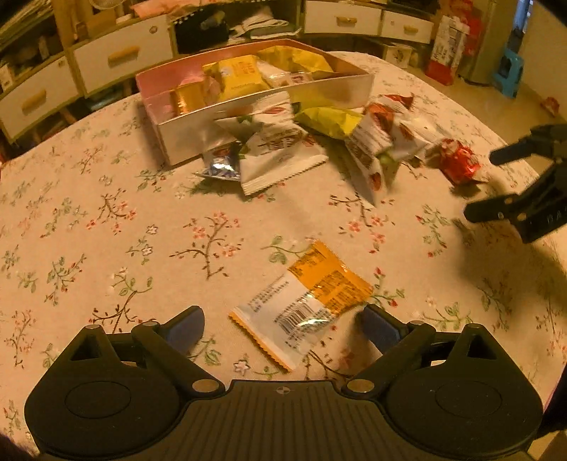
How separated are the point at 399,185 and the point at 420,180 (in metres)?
0.028

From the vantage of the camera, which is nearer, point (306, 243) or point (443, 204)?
point (306, 243)

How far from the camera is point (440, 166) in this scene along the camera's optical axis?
0.232 m

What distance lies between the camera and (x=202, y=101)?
246 millimetres

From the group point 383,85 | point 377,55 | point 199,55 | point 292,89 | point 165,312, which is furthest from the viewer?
point 377,55

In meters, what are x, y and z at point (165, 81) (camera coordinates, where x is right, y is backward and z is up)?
(-0.173, -0.303, 0.239)

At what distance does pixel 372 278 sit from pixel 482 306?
9.2cm

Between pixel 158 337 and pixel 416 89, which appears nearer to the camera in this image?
pixel 158 337

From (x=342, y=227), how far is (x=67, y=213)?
0.262 m

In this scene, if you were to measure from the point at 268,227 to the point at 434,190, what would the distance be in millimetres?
158

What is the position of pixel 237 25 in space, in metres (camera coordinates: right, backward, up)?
(-0.193, -0.799, 0.910)

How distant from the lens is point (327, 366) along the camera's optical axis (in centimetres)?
13.8

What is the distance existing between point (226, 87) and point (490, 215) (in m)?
0.275

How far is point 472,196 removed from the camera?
0.215 m

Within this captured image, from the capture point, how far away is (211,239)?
0.185 m

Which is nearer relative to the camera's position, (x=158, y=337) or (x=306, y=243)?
(x=158, y=337)

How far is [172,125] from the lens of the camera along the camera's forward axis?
0.191 meters

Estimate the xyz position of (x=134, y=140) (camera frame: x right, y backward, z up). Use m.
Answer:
(-0.177, -0.258, 0.123)

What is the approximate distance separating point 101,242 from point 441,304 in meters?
0.265

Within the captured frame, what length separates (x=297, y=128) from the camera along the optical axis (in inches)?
7.53

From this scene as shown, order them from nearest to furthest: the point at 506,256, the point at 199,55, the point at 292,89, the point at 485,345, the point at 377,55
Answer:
1. the point at 485,345
2. the point at 506,256
3. the point at 292,89
4. the point at 199,55
5. the point at 377,55

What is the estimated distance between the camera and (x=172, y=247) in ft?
0.596

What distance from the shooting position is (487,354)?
2.55 inches
